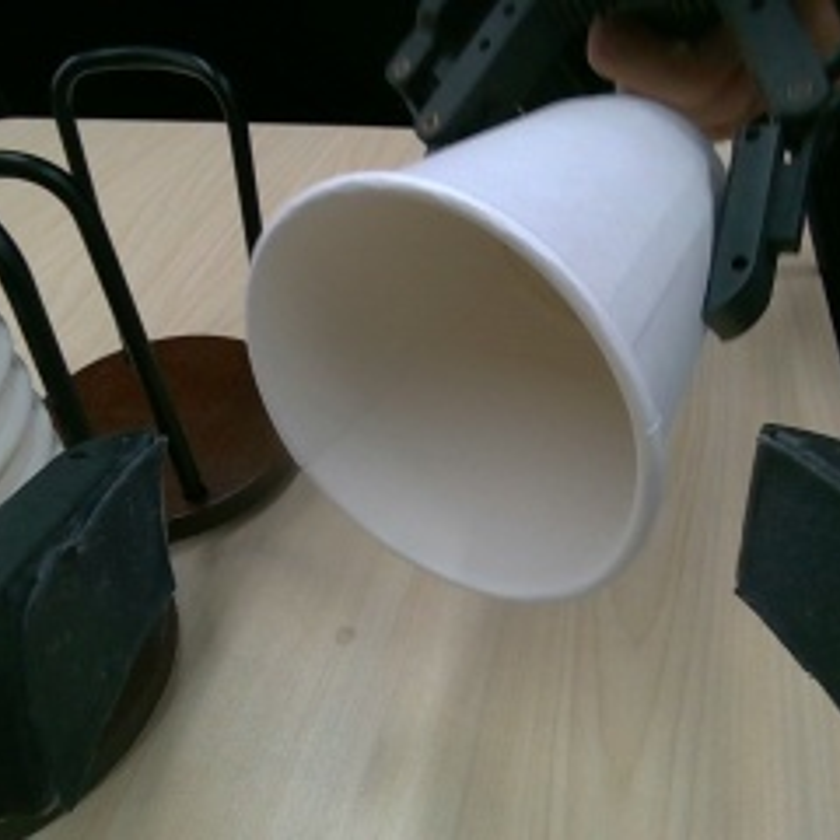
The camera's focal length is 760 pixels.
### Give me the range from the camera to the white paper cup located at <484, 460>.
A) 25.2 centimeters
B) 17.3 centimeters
B

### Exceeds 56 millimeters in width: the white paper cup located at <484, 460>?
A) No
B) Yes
B

